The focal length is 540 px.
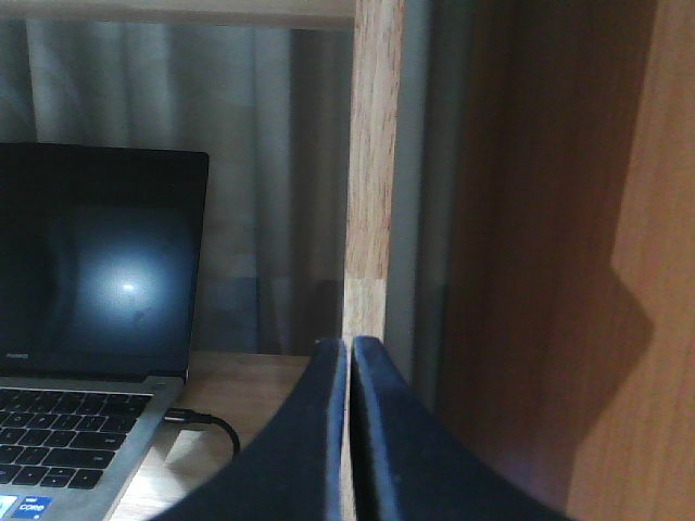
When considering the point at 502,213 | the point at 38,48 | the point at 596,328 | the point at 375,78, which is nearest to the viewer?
the point at 375,78

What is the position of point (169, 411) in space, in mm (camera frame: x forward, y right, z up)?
(438, -142, -138)

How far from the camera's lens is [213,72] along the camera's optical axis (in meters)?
0.586

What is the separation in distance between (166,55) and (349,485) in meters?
0.532

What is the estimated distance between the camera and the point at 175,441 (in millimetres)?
415

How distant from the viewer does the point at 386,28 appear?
20.7cm

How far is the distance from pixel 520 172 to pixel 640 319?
195 mm

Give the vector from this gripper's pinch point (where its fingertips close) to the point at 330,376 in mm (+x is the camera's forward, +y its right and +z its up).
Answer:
(-23, -3, 6)

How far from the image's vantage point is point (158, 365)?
1.613 ft

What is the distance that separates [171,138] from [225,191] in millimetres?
81

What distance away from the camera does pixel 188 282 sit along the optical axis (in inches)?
20.27

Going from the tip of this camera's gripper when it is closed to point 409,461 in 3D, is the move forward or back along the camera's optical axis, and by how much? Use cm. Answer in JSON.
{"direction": "back", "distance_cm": 4.8}

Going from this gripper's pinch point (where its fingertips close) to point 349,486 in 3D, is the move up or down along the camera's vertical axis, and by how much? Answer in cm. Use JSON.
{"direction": "down", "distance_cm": 4.9}

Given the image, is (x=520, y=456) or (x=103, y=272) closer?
(x=520, y=456)

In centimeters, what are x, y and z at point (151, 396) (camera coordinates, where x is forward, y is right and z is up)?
(45.5, -16.3, -13.1)

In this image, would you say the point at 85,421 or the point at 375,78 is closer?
the point at 375,78

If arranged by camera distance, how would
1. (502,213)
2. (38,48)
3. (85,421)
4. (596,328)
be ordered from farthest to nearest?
1. (38,48)
2. (502,213)
3. (85,421)
4. (596,328)

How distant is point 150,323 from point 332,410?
456mm

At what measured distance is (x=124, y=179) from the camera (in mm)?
538

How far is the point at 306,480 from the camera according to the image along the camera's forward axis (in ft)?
0.219

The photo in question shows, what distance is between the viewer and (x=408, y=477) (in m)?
0.068

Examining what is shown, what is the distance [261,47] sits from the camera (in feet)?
1.909

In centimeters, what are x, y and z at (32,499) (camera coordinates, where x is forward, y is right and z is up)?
(33.8, -19.6, -16.1)

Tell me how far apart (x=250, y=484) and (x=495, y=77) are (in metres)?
0.545

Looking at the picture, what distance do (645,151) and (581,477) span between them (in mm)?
213

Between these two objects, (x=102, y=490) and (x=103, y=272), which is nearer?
(x=102, y=490)

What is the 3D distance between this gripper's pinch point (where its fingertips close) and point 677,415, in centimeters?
23.9
